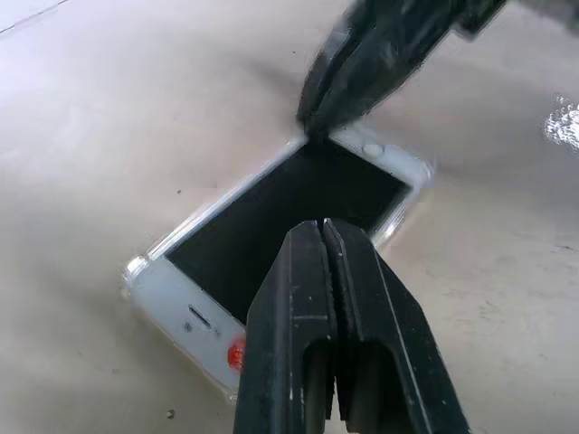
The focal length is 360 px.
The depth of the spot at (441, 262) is 12.4 centimetres.
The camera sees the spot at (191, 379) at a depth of 9.9 centimetres.
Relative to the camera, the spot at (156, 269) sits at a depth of 11.3 centimetres.
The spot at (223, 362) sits 9.8 centimetres from the camera.
